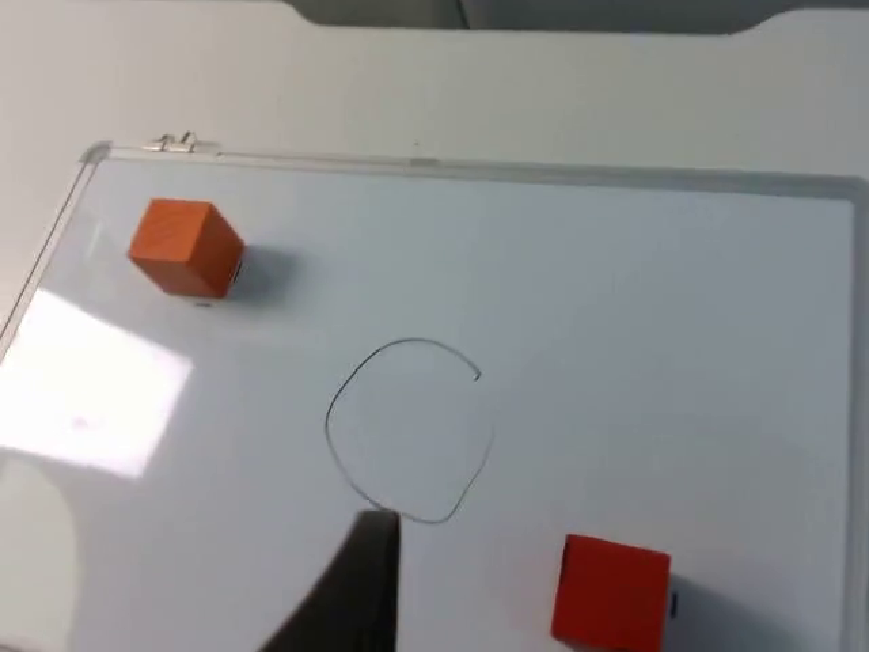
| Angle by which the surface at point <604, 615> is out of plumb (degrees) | 86 |
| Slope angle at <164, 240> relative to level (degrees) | 0 |
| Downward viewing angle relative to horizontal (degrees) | 57 |
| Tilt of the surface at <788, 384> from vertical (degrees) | 89 |
